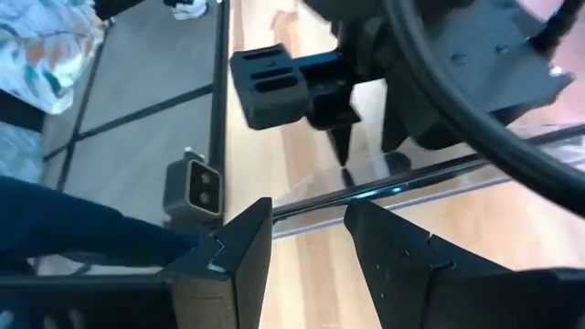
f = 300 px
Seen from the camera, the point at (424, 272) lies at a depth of 6 centimetres.
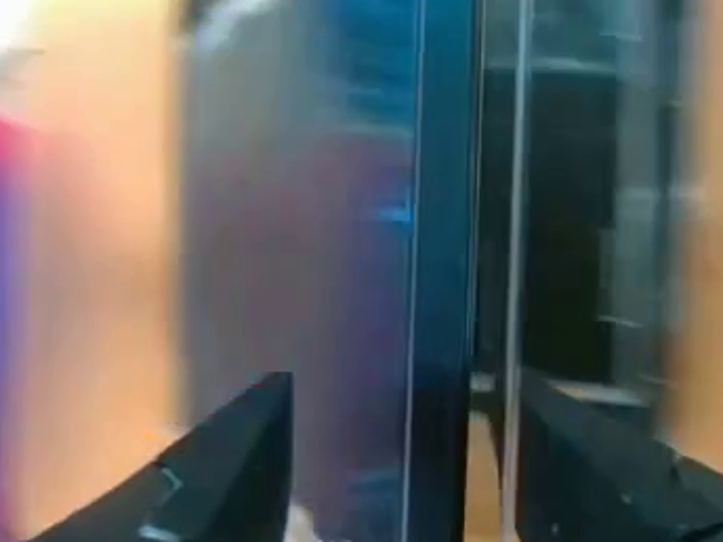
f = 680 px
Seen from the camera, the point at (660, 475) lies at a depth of 7 centimetres.
